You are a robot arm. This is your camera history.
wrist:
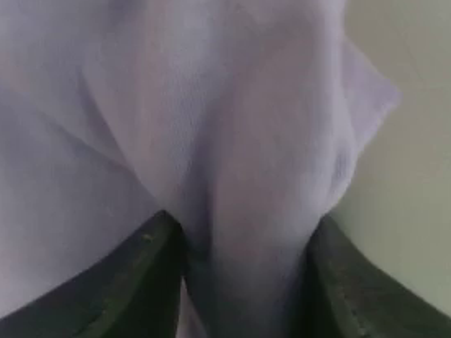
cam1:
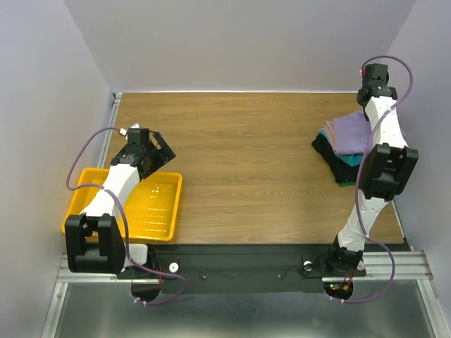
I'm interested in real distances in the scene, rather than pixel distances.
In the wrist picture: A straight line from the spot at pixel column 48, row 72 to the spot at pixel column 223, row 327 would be 8 cm long.
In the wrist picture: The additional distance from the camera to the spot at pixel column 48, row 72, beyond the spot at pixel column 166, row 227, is 3 cm.
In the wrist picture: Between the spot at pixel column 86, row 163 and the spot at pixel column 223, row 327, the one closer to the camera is the spot at pixel column 223, row 327.
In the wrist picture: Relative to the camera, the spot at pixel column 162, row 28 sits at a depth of 13 cm.
